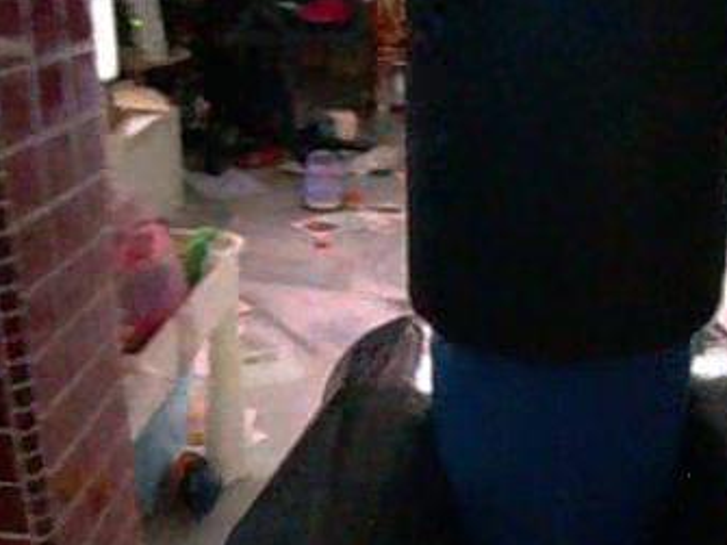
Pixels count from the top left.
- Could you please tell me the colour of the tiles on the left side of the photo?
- The tiles are a dark red or maroon colour.
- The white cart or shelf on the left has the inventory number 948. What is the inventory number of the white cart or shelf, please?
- 948
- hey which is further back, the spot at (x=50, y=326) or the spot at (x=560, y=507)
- The spot at (x=50, y=326), by depth.
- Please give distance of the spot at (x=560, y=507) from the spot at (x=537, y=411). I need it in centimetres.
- I'd say 0.8 cm.
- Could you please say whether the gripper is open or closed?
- It's not clear from this photo.
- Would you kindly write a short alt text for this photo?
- A blurry view past a large dark object towards a cluttered floor, with a tiled surface and a white cart or shelf on the left.
